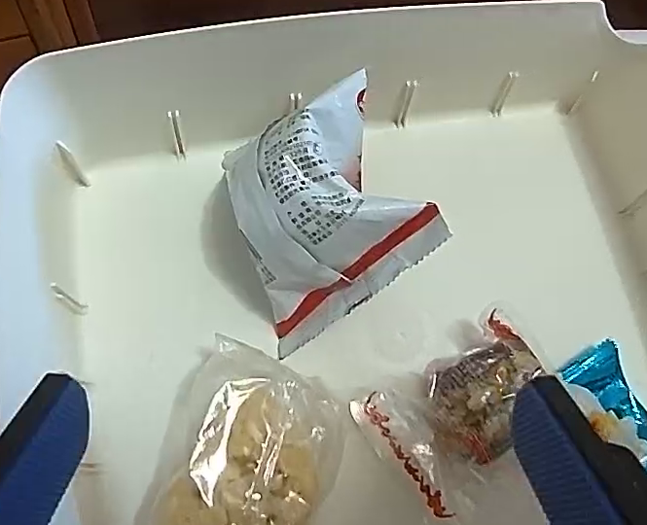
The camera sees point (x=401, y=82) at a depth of 11.2 in.
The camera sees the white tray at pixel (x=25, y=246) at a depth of 8.3 in.
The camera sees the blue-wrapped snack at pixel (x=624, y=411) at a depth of 9.7 in.
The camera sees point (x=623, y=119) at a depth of 11.6 in.
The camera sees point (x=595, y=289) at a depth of 11.6 in.
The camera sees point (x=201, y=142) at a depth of 11.6 in.
